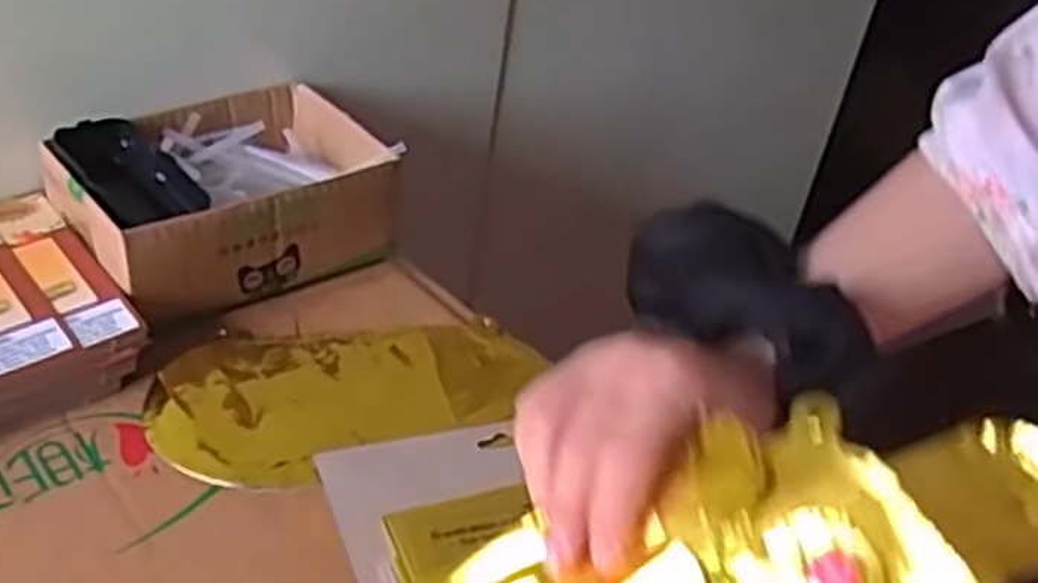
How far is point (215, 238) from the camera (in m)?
0.622
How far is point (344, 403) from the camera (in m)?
0.571
